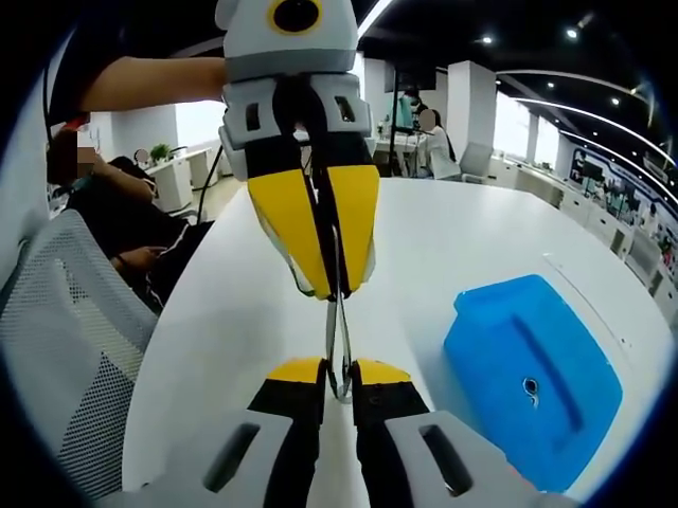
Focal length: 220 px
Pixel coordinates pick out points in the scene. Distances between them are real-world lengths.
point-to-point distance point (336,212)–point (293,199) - 1.6 cm
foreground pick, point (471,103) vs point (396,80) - Point (396,80)
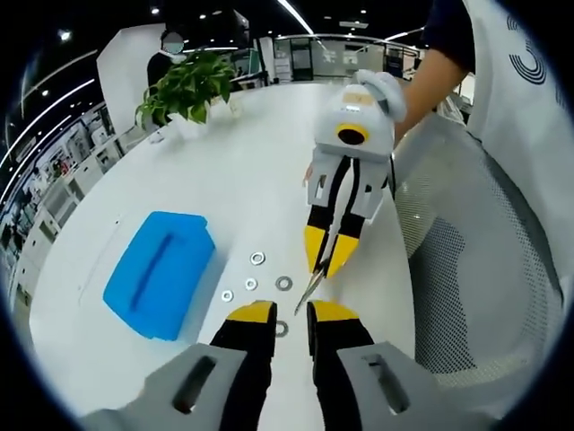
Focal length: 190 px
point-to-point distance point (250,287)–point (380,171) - 19.2 cm
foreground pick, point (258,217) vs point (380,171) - Point (380,171)
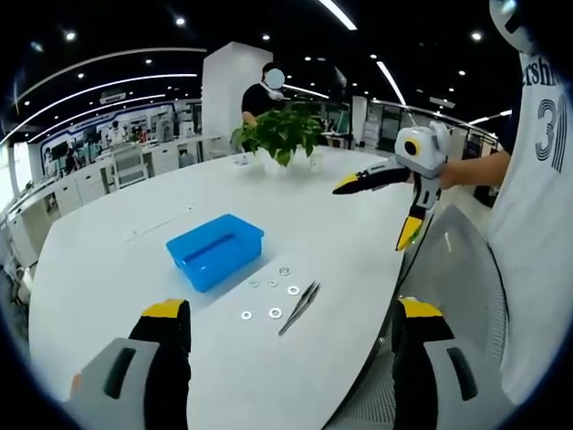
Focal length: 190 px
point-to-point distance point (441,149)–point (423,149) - 3.2 cm
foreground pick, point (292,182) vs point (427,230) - Point (427,230)
